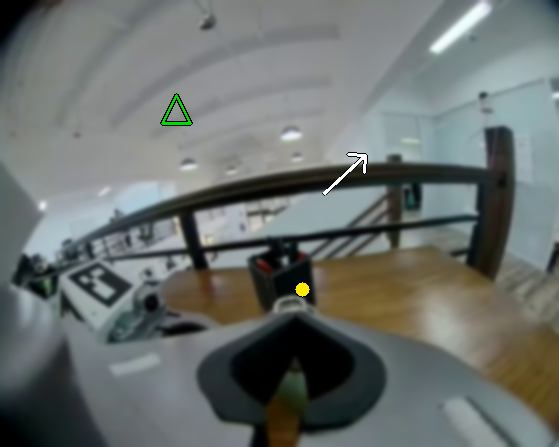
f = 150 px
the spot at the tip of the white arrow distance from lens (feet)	8.5
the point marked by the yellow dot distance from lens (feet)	0.8
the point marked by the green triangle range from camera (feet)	9.8
